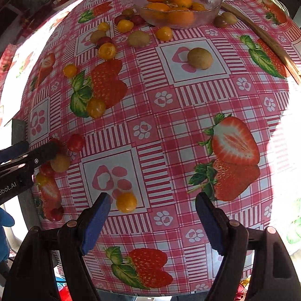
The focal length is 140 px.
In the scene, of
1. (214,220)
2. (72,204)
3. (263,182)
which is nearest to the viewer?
(214,220)

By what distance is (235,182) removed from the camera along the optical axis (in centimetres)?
12.4

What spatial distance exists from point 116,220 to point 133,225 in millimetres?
21

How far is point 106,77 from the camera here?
0.159 metres

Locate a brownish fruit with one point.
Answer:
(199, 58)

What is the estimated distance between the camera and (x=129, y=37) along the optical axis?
13.6cm

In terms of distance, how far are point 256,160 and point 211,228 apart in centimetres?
9.6

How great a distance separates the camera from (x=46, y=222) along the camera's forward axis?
0.170 metres

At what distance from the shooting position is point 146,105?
146 millimetres

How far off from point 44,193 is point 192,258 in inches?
9.04

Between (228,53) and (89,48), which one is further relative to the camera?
(89,48)

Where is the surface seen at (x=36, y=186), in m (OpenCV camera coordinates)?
(-0.193, 0.057, 0.177)

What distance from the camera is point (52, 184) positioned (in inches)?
6.62

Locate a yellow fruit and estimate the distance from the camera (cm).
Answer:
(126, 202), 13.1 cm

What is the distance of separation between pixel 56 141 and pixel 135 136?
108 mm

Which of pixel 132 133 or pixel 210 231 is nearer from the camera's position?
pixel 210 231

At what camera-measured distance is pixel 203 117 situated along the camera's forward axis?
0.135 metres

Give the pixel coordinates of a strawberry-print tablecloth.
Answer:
(179, 129)

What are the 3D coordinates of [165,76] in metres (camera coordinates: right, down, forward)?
(0.017, -0.084, 0.144)

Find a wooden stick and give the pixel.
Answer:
[269, 43]

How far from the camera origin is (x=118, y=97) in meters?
0.154
